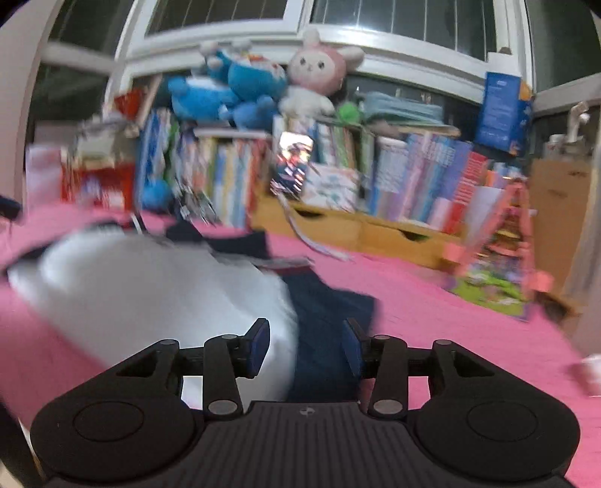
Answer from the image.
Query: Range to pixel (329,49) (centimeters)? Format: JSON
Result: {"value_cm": 58.6}
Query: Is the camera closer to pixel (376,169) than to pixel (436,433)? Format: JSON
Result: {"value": false}
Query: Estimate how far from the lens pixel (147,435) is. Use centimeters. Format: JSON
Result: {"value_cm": 4.2}
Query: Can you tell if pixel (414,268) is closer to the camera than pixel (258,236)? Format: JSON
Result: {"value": false}
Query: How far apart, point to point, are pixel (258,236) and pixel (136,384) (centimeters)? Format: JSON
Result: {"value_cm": 40.6}
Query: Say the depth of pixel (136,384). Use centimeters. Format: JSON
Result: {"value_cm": 5.8}
